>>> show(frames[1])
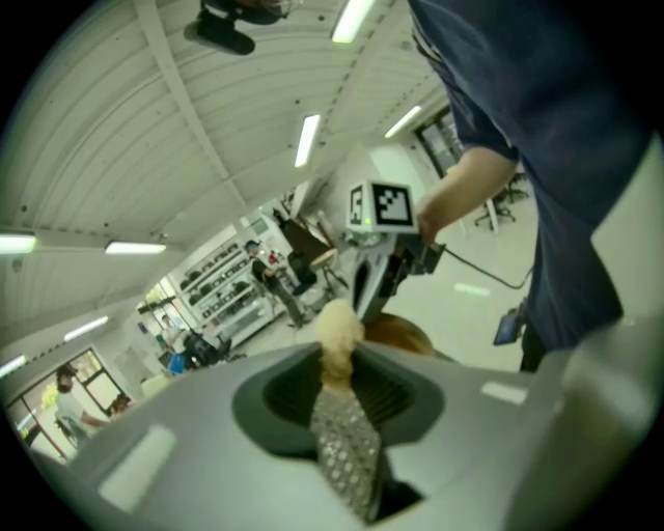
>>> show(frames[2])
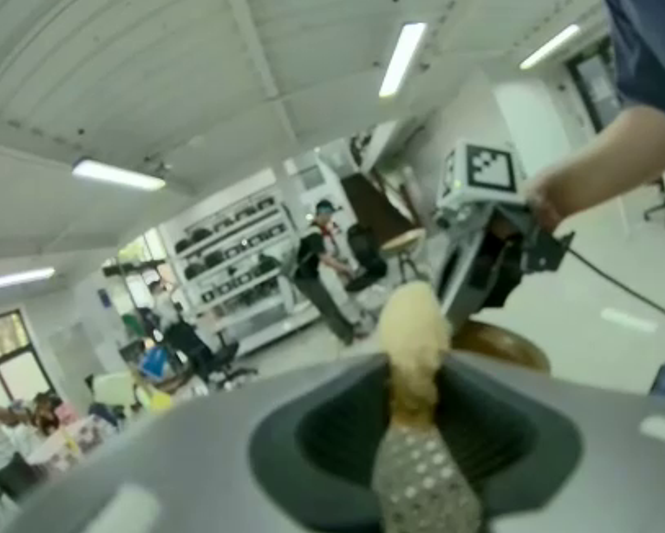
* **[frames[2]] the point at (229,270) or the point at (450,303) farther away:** The point at (229,270).
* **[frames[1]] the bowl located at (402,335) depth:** 0.6 feet.
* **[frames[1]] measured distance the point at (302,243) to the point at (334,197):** 6.1 feet.
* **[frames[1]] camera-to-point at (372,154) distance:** 10.7 feet.
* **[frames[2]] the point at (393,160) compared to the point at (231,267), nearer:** The point at (231,267).
